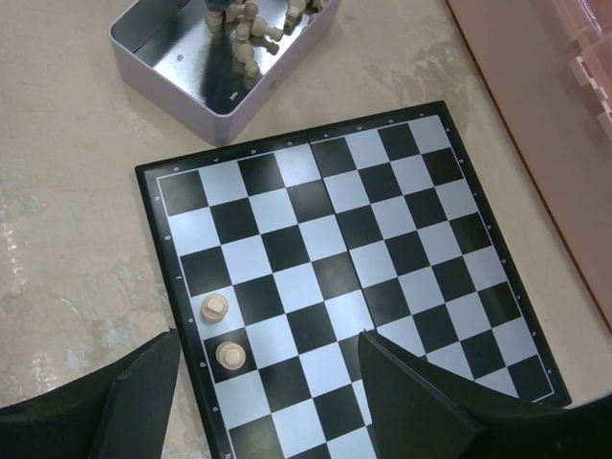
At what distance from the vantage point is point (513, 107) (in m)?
0.405

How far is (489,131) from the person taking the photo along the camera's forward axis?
0.421m

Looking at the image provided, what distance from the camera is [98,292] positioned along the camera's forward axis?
0.976ft

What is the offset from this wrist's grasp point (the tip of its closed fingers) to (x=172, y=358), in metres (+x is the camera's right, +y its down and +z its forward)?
(-0.029, 0.003, -0.017)

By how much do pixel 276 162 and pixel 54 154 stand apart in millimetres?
178

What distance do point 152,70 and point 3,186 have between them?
0.145 meters

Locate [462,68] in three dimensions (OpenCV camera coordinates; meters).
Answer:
(0.158, -0.164, 0.435)

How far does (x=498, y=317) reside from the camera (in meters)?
0.353

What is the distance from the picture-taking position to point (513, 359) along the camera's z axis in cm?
34.7

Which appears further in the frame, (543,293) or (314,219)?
(543,293)

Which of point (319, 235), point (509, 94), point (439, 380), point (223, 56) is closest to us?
point (439, 380)

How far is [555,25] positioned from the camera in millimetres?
338

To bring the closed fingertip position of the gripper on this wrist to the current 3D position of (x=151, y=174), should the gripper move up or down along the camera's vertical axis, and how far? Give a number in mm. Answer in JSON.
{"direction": "up", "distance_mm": 80}

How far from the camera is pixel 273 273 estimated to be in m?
0.316

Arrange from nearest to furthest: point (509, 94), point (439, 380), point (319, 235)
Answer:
point (439, 380) < point (319, 235) < point (509, 94)

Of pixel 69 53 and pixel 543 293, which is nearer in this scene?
pixel 69 53

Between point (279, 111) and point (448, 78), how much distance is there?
0.594ft

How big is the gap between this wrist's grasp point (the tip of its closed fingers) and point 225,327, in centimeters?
16.3

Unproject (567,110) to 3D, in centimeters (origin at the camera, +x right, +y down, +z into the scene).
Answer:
(21.2, -9.7, 35.2)

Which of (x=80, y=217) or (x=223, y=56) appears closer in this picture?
(x=80, y=217)

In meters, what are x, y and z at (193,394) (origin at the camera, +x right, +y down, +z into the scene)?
(-0.082, 0.120, 0.295)

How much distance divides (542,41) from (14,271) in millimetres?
451

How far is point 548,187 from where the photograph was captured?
39.8 centimetres

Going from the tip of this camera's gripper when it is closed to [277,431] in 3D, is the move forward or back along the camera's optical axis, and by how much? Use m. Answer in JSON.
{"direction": "forward", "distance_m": 0.143}

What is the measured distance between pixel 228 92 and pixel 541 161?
0.291 meters

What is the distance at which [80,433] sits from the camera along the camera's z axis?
0.065 metres

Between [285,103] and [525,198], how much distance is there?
0.805ft
